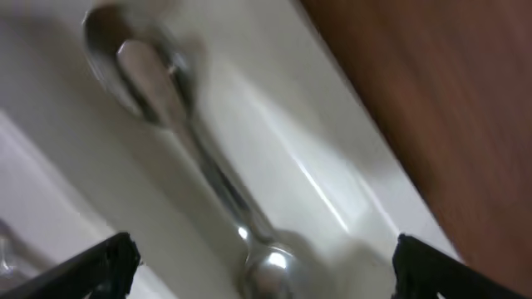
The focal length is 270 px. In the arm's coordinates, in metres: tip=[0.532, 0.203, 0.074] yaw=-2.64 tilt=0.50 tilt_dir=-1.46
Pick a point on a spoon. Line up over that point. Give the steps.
Spoon: pixel (158, 91)
Spot straight below the gripper: (240, 209)
Error right in the picture ≈ -0.048 m
Error up in the picture ≈ 0.067 m
Picture right, in the arm's axes = (cos(yaw), sin(yaw)) = (cos(-2.64), sin(-2.64)) = (-0.877, -0.481)
Picture up, in the arm's axes = (-sin(yaw), cos(yaw)) = (0.481, -0.877)
Move = error right * picture right + error up * picture up = -0.048 * (-0.877, -0.481) + 0.067 * (0.481, -0.877) = (0.074, -0.036) m
Target = tip + move = (0.532, 0.203) + (0.074, -0.036) = (0.606, 0.167) m
Distance to move = sqrt(0.074^2 + (-0.036)^2) = 0.082 m
Lined up before moving (within 0.02 m)? 0.082 >= 0.02, so no
